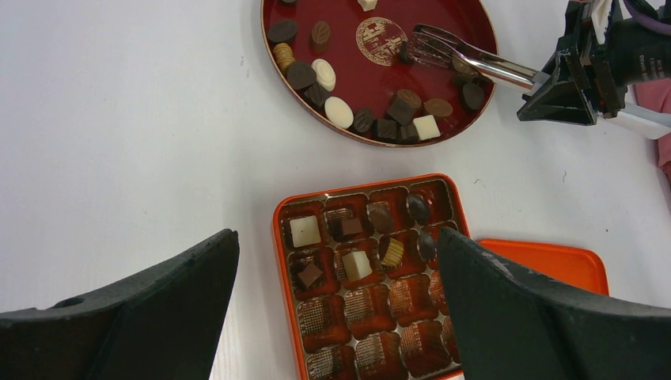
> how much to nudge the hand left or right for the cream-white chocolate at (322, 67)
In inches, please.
0.7 in left
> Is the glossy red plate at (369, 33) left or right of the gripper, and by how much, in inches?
1.6 in right
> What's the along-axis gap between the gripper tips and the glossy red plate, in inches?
13.5 in
